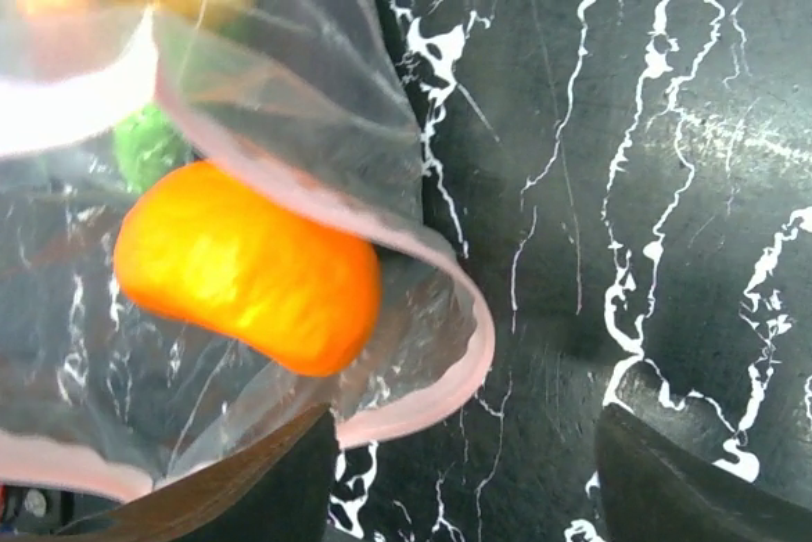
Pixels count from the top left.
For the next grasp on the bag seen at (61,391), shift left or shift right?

Left

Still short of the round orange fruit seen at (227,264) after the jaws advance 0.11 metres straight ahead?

No

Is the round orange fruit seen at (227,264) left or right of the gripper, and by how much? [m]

Left by 0.068 metres

